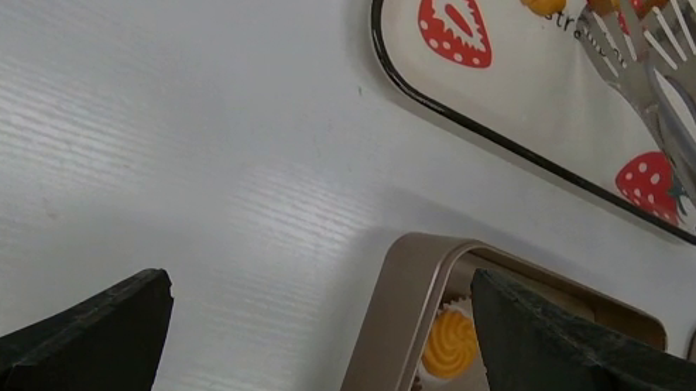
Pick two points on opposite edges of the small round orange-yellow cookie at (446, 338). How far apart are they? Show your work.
True size ≈ 4.2 cm
Opposite edges: (441, 313), (455, 378)
Size in the image = sqrt((455 - 441)^2 + (378 - 313)^2) = 66 px
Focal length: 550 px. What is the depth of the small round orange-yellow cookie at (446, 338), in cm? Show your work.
Depth = focal length * true size / size in the image = 550 * 4.2 / 66 = 35.0 cm
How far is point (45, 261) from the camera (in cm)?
25.0
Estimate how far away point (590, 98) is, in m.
0.383
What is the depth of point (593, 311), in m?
0.392
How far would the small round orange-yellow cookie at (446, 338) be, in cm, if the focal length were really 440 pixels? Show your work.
Depth = focal length * true size / size in the image = 440 * 4.2 / 66 = 28.0 cm
